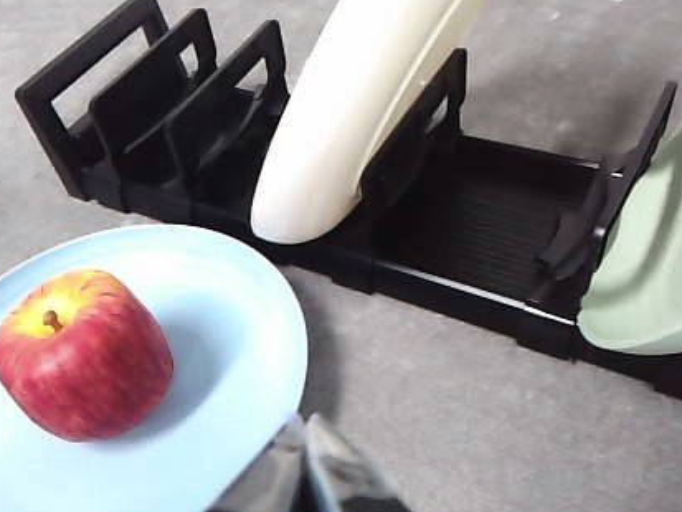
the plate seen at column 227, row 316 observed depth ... 37cm
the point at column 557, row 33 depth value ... 51cm
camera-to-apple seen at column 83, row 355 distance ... 29cm
